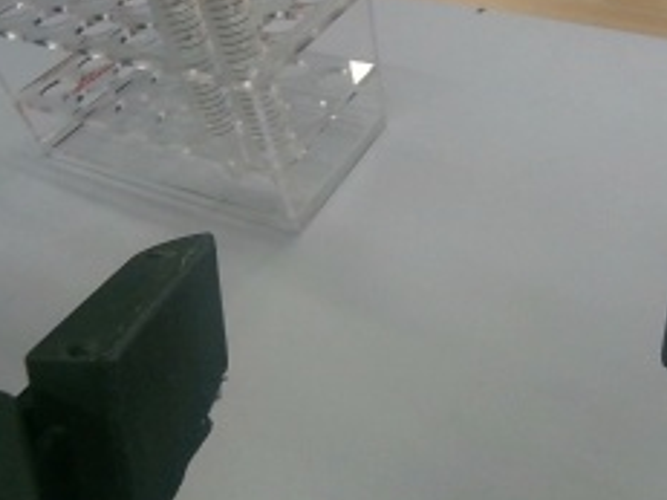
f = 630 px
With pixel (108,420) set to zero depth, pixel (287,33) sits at 16.2 cm.
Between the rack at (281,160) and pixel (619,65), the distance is 19.1 cm.
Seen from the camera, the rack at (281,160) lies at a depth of 24.4 cm.
